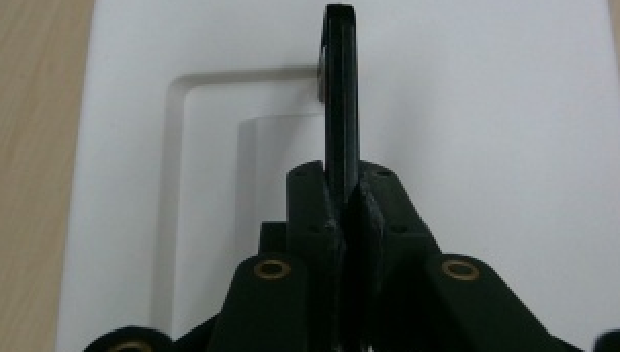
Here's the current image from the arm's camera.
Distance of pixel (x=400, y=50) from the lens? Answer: Around 130 mm.
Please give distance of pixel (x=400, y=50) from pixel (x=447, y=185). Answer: roughly 42 mm
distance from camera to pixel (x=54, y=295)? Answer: Roughly 355 mm.
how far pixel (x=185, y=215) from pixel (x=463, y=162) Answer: The distance is about 82 mm.
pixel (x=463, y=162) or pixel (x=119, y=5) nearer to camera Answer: Pixel (x=463, y=162) is in front.
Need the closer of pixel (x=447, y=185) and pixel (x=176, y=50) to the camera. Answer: Pixel (x=447, y=185) is in front.
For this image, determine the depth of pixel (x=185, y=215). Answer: Around 134 mm.
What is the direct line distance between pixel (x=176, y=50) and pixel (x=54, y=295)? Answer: It's about 304 mm.
